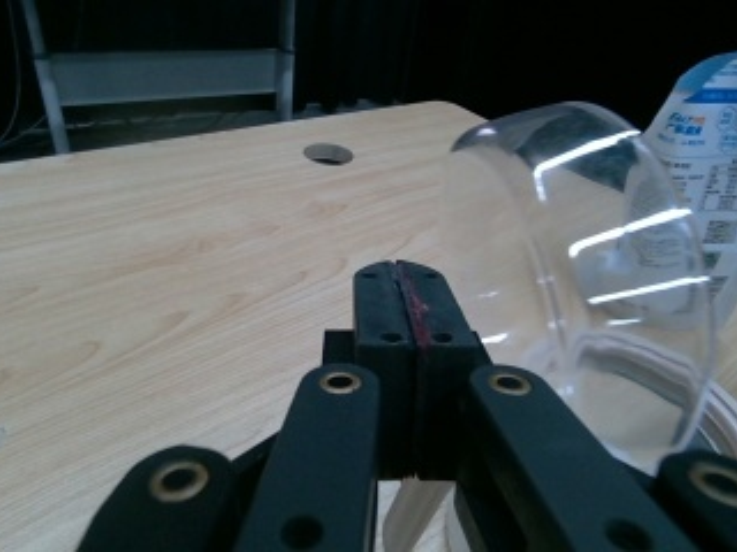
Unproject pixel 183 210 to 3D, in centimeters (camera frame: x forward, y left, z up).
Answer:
(37.6, 14.2, 5.0)

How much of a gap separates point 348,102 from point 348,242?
1856 millimetres

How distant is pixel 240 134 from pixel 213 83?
50.32 inches

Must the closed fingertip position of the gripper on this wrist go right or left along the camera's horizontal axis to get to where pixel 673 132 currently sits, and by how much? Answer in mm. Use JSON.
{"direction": "right", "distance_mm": 161}

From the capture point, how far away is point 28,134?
145.1 centimetres

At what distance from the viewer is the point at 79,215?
0.35 meters

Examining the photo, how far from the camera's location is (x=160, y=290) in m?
0.30

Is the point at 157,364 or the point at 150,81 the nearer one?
the point at 157,364

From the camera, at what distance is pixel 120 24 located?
139.9 centimetres

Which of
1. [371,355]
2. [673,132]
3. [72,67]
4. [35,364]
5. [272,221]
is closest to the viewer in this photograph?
[371,355]

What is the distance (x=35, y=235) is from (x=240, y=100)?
5.087 ft

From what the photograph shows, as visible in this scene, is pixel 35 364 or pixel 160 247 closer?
pixel 35 364

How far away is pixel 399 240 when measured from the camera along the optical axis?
1.272 ft

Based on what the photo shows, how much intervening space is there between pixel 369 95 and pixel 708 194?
1928mm

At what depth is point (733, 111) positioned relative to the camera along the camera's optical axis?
269 mm

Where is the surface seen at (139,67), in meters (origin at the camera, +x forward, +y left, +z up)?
(1.468, 0.692, 0.628)

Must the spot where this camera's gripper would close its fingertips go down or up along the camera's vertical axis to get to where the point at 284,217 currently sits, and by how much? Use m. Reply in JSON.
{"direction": "up", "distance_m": 0.054}

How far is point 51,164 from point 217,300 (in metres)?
0.22

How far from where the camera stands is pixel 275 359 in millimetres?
275

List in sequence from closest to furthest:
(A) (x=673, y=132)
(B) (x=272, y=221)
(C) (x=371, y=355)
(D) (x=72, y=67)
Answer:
(C) (x=371, y=355), (A) (x=673, y=132), (B) (x=272, y=221), (D) (x=72, y=67)

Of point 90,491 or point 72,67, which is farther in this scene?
point 72,67

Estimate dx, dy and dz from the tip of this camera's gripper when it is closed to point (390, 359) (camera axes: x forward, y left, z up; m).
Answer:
(-0.032, 0.001, -0.006)

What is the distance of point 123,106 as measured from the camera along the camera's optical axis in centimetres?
151.5

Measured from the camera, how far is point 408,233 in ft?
1.30

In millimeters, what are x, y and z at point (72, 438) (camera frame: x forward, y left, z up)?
(220, 135, -74)

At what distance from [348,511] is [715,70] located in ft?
1.02

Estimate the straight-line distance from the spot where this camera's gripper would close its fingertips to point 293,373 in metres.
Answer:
0.17
